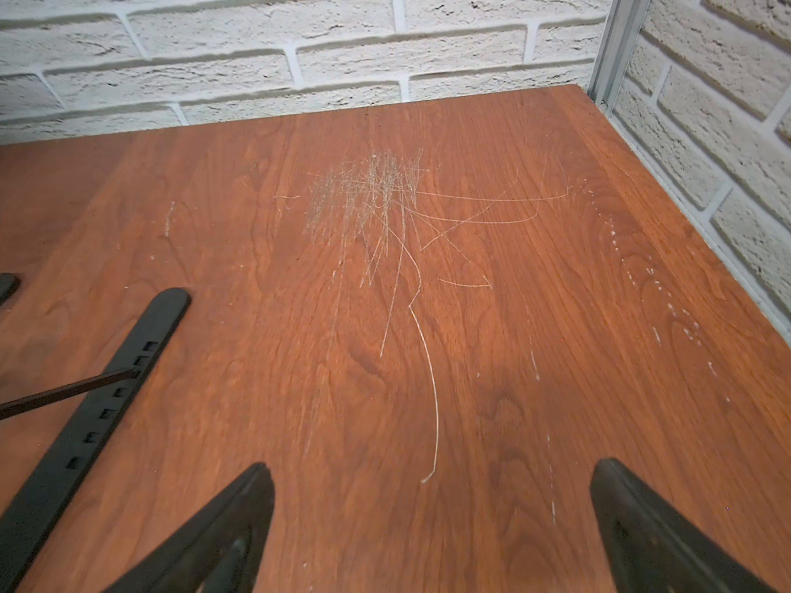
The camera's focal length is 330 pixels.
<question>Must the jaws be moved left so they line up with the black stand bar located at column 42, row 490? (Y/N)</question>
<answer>Y</answer>
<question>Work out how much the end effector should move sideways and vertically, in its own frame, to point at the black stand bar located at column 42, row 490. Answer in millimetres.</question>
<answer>Move 233 millimetres left and 98 millimetres down.</answer>
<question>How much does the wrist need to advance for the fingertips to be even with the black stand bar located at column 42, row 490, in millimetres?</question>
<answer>61 millimetres in the pointing direction.</answer>
